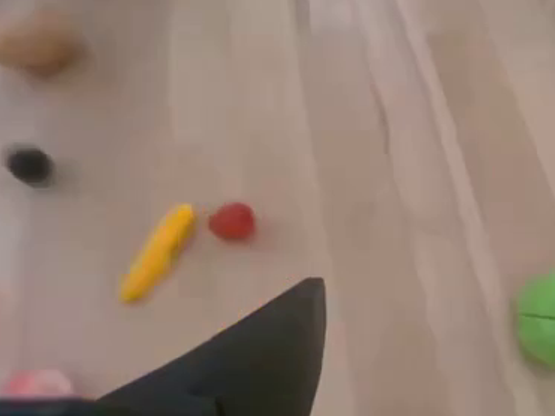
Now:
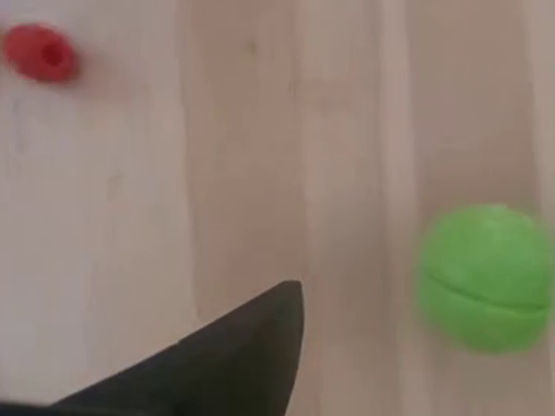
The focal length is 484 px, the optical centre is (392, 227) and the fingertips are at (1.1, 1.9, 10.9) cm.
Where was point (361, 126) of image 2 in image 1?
[453, 241]
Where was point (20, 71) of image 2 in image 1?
[217, 238]
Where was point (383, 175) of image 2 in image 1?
[474, 269]
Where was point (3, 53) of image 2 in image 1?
[206, 227]
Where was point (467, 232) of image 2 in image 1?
[547, 281]
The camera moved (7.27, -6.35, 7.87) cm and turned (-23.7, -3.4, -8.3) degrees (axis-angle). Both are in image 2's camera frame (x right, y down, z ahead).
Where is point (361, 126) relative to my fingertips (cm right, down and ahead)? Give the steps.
Match in image 1: (453, 241)
Lens distortion: small
With the camera's turn undone = (453, 241) rotated by (23.7, 3.4, 8.3) degrees = (501, 43)
Shift in x = 501 - 361 = 140 px
Pixels from centre = 501 - 392 = 109 px
Depth = (focal length * move right - pixels from centre * move ahead) / shift = (484 * 7.27 - 109 * 7.87) / 140 = (3518.68 - 857.83) / 140 = 2660.85 / 140 = 19.0 cm
Right of the camera = (x - centre x) * depth / focal length = (361 - 392) * 19.0 / 484 = -1.2 cm
Down from the camera = (y - centre y) * depth / focal length = (126 - 227) * 19.0 / 484 = -4.0 cm
From the fingertips = (right, down, depth) - fingertips = (-1.2, -4.0, 19.0) - (1.1, 1.9, 10.9) = (-2.3, -5.9, 8.1) cm
If I closed now, would that point be between the fingertips? no
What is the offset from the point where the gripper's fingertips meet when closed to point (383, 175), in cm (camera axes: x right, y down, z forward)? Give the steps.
Match in image 1: (474, 269)
Lens distortion: small
With the camera's turn undone = (474, 269) rotated by (23.7, 3.4, 8.3) degrees = (517, 78)
Shift in x = 517 - 383 = 134 px
Pixels from centre = 517 - 392 = 125 px
Depth = (focal length * move right - pixels from centre * move ahead) / shift = (484 * 7.27 - 125 * 7.87) / 134 = (3518.68 - 983.75) / 134 = 2534.93 / 134 = 18.9 cm
Right of the camera = (x - centre x) * depth / focal length = (383 - 392) * 18.9 / 484 = -0.4 cm
Down from the camera = (y - centre y) * depth / focal length = (175 - 227) * 18.9 / 484 = -2.0 cm
From the fingertips = (right, down, depth) - fingertips = (-0.4, -2.0, 18.9) - (1.1, 1.9, 10.9) = (-1.5, -3.9, 8.0) cm
If I closed now, would that point be between the fingertips? no
